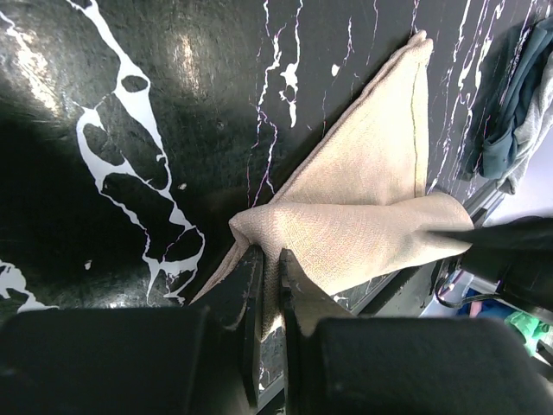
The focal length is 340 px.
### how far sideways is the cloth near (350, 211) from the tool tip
Right: 4.1 centimeters

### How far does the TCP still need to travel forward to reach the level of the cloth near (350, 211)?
3.6 centimeters

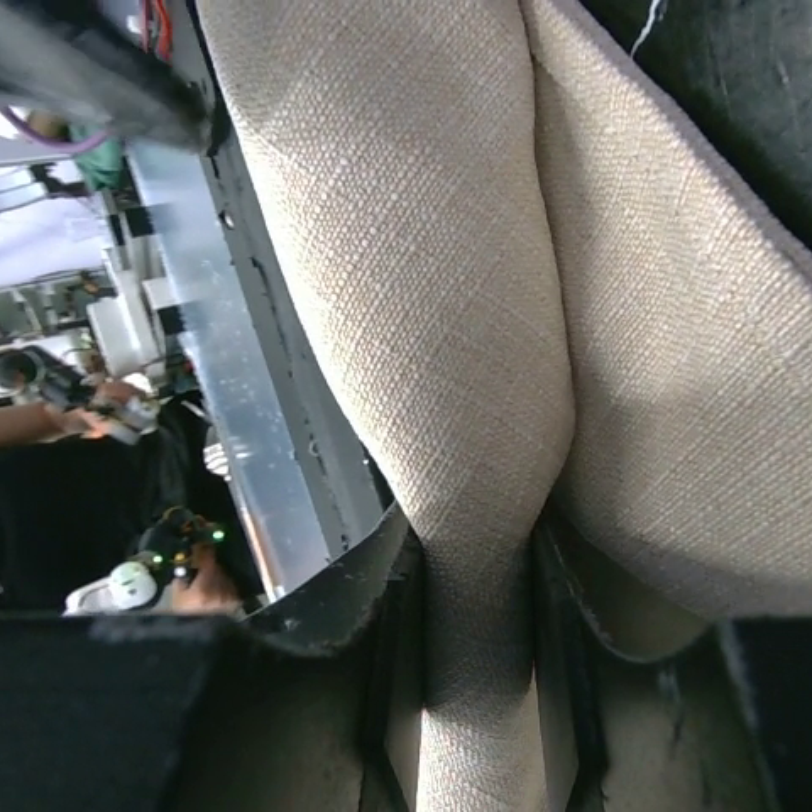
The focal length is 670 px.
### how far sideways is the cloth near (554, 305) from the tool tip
Right: 1.2 centimeters

